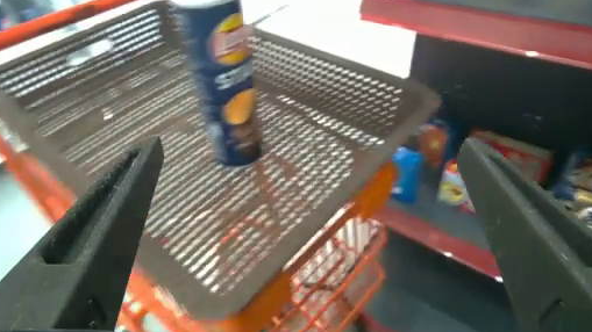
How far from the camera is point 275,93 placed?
556mm

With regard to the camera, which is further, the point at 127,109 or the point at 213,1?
the point at 127,109

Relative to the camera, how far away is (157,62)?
62.7 cm

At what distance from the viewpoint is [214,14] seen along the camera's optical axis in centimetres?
34.6

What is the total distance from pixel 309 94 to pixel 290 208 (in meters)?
0.176

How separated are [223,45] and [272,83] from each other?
186 mm

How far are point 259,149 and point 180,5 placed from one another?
19.9 centimetres

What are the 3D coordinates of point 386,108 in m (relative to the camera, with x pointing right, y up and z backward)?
(0.109, 0.070, -0.467)

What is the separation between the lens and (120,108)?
1.826 ft

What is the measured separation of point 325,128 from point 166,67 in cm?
29.3

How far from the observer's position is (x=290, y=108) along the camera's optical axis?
21.14 inches

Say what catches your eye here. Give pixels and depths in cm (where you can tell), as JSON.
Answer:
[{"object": "chips can", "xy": [225, 74], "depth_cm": 39.1}, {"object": "basket", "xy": [83, 86]}]

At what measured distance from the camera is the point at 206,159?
1.585ft

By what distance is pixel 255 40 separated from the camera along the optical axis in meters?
0.544

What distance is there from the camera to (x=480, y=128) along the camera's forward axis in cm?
71.3

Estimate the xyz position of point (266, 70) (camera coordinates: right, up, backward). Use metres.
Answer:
(-0.043, 0.139, -0.551)
